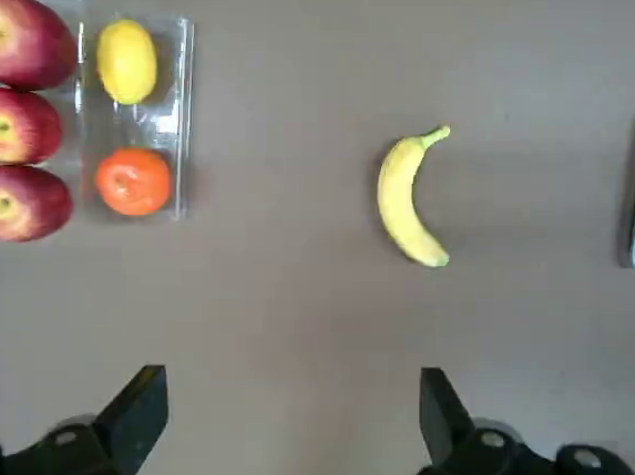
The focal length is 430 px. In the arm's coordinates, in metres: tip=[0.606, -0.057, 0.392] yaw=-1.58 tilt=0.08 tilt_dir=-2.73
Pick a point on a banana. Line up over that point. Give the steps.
Banana: at (421, 247)
Spot straight below the gripper: (307, 211)
Gap right in the image ≈ 0.141 m
Gap up in the image ≈ -0.043 m
Image right, in the arm's axes = (cos(yaw), sin(yaw)) = (cos(-1.58), sin(-1.58)) = (-0.009, -1.000)
Image up, in the arm's axes = (-sin(yaw), cos(yaw)) = (1.000, -0.009)
Move = gap right * image right + gap up * image up = 0.141 * (-0.009, -1.000) + (-0.043) * (1.000, -0.009) = (-0.044, -0.141) m
New position = tip + move = (0.606, -0.057) + (-0.044, -0.141) = (0.562, -0.198) m
Length of the move = sqrt((-0.044)^2 + (-0.141)^2) = 0.148 m
Already lined up (within 0.02 m)? 0.148 >= 0.02, so no
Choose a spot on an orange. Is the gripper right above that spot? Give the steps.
Orange: at (133, 178)
Spot straight below the gripper: (307, 211)
Gap right in the image ≈ -0.179 m
Gap up in the image ≈ 0.050 m
Image right, in the arm's axes = (cos(yaw), sin(yaw)) = (cos(-1.58), sin(-1.58)) = (-0.009, -1.000)
Image up, in the arm's axes = (-sin(yaw), cos(yaw)) = (1.000, -0.009)
Move = gap right * image right + gap up * image up = -0.179 * (-0.009, -1.000) + 0.050 * (1.000, -0.009) = (0.052, 0.179) m
New position = tip + move = (0.606, -0.057) + (0.052, 0.179) = (0.658, 0.122) m
Length of the move = sqrt(0.052^2 + 0.179^2) = 0.186 m
Lined up (within 0.02 m)? 0.186 >= 0.02, so no
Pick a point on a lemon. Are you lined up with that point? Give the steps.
Lemon: at (125, 48)
Spot straight below the gripper: (307, 211)
Gap right in the image ≈ -0.174 m
Gap up in the image ≈ 0.177 m
Image right, in the arm's axes = (cos(yaw), sin(yaw)) = (cos(-1.58), sin(-1.58)) = (-0.009, -1.000)
Image up, in the arm's axes = (-sin(yaw), cos(yaw)) = (1.000, -0.009)
Move = gap right * image right + gap up * image up = -0.174 * (-0.009, -1.000) + 0.177 * (1.000, -0.009) = (0.179, 0.172) m
New position = tip + move = (0.606, -0.057) + (0.179, 0.172) = (0.785, 0.115) m
Length of the move = sqrt(0.179^2 + 0.172^2) = 0.248 m
Lined up (within 0.02 m)? 0.248 >= 0.02, so no
